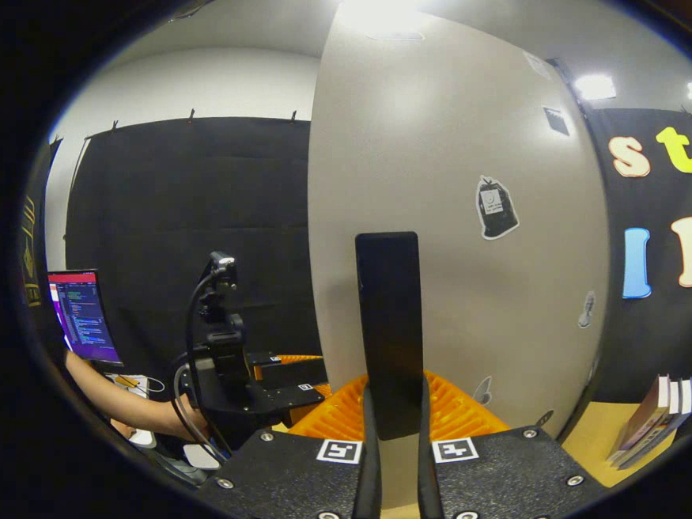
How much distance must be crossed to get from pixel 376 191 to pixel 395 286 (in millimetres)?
60

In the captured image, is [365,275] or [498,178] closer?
[365,275]

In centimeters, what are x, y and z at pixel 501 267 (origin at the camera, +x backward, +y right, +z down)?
(-14.3, 10.1, 0.6)

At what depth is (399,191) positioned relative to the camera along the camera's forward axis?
13.2cm

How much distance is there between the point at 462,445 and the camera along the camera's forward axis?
58 mm

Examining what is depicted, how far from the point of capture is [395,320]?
4.24 inches

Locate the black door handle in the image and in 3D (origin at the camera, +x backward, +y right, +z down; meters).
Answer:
(387, 324), at (-0.107, 0.018, 0.033)

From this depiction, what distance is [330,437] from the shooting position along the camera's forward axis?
0.078 meters

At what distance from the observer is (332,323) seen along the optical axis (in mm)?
126

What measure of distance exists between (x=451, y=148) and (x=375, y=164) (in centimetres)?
5.4

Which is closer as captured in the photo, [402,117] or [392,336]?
[392,336]

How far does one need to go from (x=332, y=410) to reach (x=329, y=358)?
33mm

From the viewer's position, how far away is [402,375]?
4.26 inches

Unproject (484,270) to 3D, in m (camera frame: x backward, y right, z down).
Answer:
(-0.141, 0.086, 0.008)

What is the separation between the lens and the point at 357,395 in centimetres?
10.9

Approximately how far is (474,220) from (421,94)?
0.108 meters

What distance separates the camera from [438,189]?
0.136m
